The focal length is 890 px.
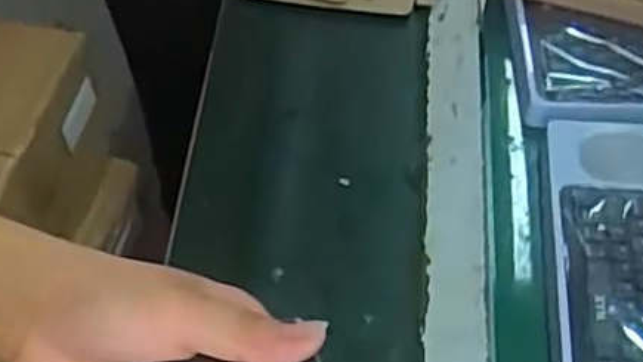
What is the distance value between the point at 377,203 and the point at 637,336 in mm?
234

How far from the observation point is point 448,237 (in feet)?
2.368

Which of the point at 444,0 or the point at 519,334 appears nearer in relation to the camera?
the point at 519,334

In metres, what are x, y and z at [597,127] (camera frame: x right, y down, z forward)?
(0.244, -0.047, 0.775)

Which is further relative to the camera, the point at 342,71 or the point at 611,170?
the point at 342,71

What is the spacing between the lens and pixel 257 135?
805mm

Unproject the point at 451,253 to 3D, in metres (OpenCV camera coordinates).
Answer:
(0.106, 0.059, 0.711)

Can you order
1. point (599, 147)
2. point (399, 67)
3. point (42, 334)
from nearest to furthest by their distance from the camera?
point (42, 334)
point (599, 147)
point (399, 67)

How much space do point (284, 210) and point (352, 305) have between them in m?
0.109

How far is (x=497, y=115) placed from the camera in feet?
2.670

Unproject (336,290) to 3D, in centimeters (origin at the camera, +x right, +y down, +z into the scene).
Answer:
(1.2, 8.7, 69.7)

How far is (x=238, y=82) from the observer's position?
84.7cm

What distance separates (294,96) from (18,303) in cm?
52.3

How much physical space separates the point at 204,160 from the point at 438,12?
294 mm

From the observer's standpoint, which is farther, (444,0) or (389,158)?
(444,0)

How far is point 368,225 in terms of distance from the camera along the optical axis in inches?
28.83

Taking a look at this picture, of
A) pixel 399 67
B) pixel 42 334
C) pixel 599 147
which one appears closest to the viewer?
pixel 42 334

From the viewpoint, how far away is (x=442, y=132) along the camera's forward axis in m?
0.795

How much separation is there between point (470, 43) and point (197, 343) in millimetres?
612

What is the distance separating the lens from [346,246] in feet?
2.366

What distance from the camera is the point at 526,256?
0.718 metres

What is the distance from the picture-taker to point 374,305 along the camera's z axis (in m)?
0.685

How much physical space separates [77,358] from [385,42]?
0.599 metres
